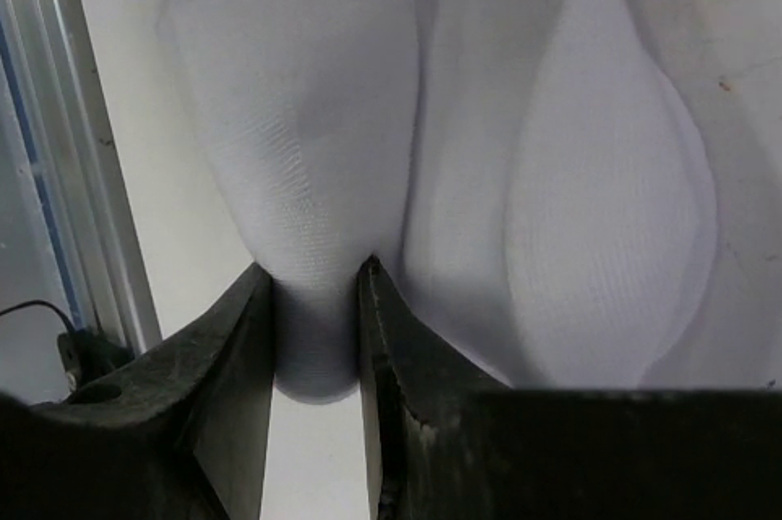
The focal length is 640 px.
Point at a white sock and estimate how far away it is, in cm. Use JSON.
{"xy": [302, 99], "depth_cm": 11.7}
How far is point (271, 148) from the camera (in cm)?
12.0
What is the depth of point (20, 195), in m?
0.330
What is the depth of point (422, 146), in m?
0.144
